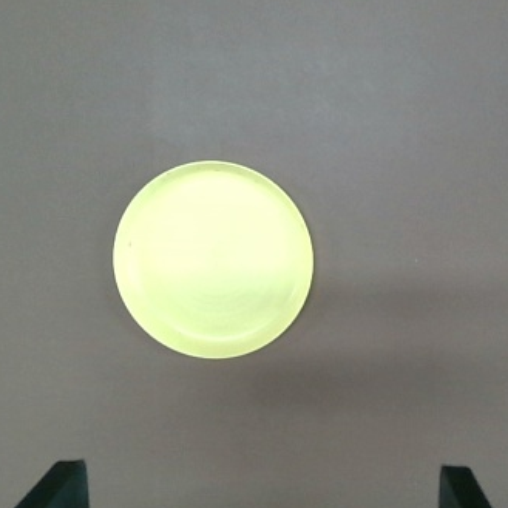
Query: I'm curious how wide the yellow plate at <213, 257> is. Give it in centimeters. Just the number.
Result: 18.6
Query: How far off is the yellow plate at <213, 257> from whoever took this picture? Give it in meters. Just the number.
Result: 0.571
